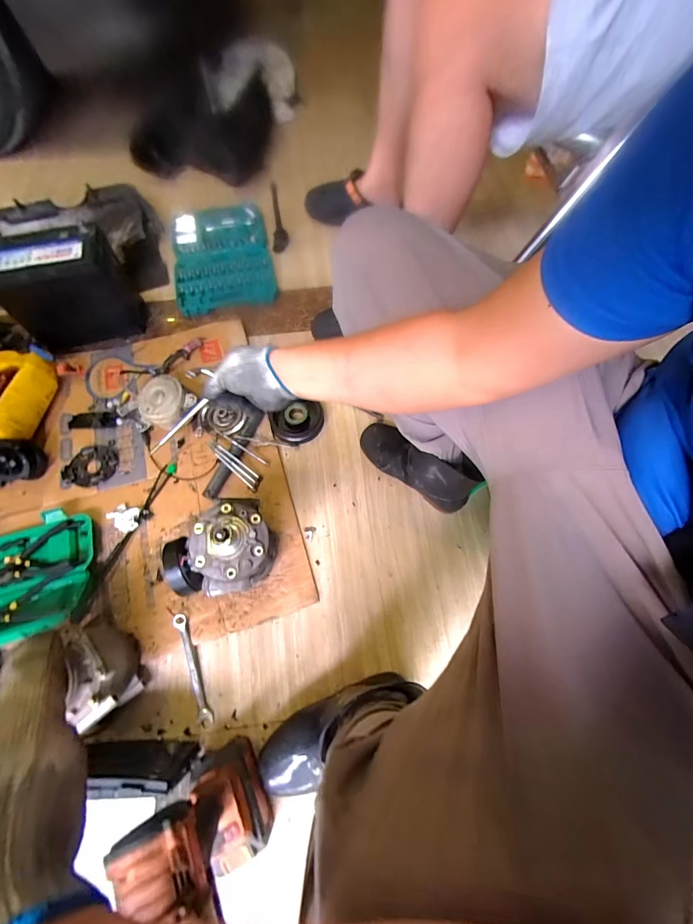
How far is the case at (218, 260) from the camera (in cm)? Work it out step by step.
Opposite edges: (212, 207), (230, 307)
Real size: about 27.7 cm
Apparent size = sqrt((230 - 212)^2 + (307 - 207)^2) = 102 px
Focal length: about 370 px
Distance from the camera = focal length * real size / apparent size = 370 * 27.7 / 102 = 100.5 cm
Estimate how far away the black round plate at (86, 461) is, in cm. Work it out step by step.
Opposite edges: (60, 474), (119, 461)
Real size: about 12.2 cm
Apparent size = sqrt((119 - 60)^2 + (474 - 461)^2) = 60 px
Distance from the camera = focal length * real size / apparent size = 370 * 12.2 / 60 = 75.2 cm
